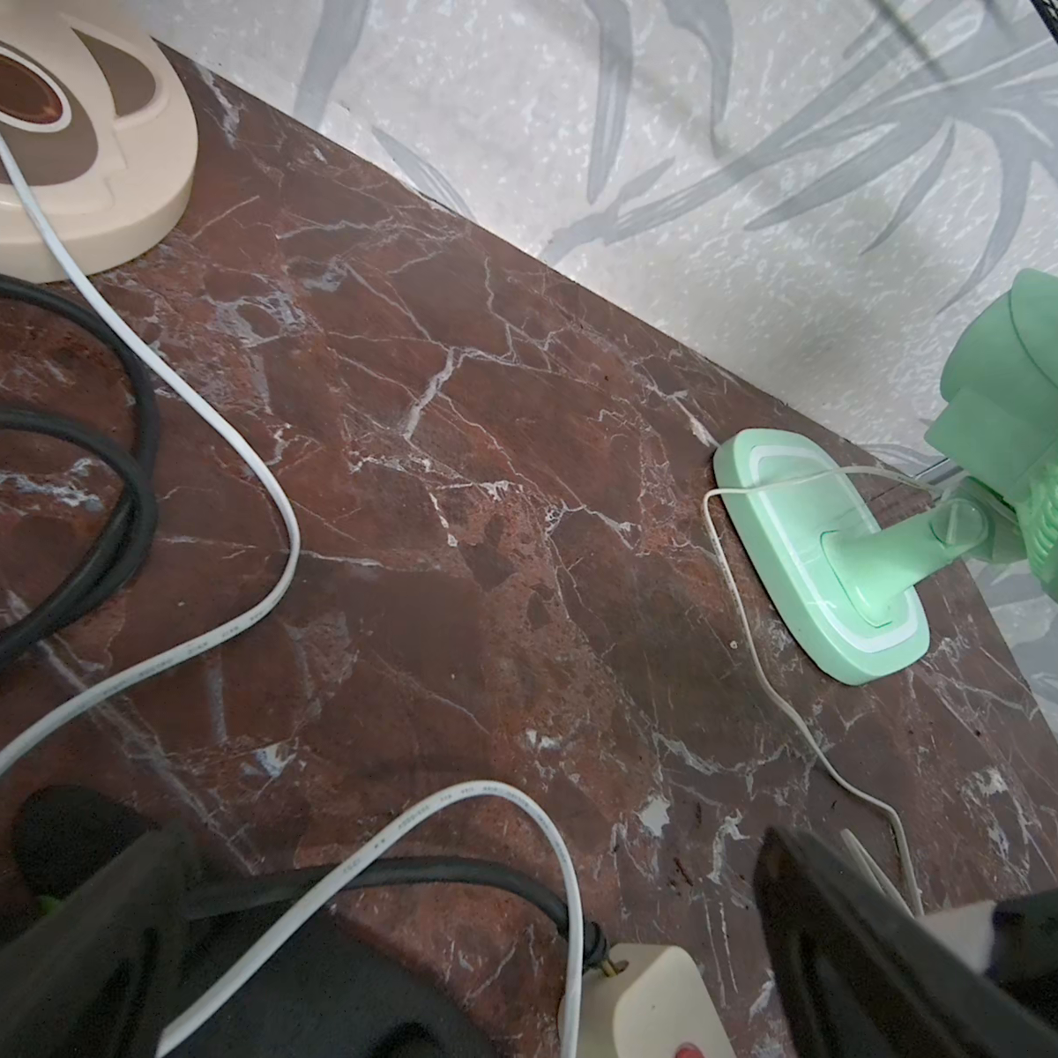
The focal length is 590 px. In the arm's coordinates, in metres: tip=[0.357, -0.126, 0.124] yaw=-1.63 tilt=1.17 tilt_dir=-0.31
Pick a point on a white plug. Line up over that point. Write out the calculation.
White plug: at (650, 1016)
Where the gripper would land: (293, 916)
Offset right in the image ≈ 0.118 m
Offset up in the image ≈ -0.021 m
Image right, in the arm's axes = (cos(yaw), sin(yaw)) = (cos(-1.63), sin(-1.63)) = (-0.059, -0.998)
Image up, in the arm's axes = (-sin(yaw), cos(yaw)) = (0.998, -0.059)
Move = offset right * image right + offset up * image up = 0.118 * (-0.059, -0.998) + (-0.021) * (0.998, -0.059) = (-0.028, -0.117) m
Target = tip + move = (0.357, -0.126) + (-0.028, -0.117) = (0.329, -0.243) m
Distance to move = sqrt((-0.028)^2 + (-0.117)^2) = 0.120 m
Lined up before moving (within 0.02 m)? 0.120 >= 0.02, so no
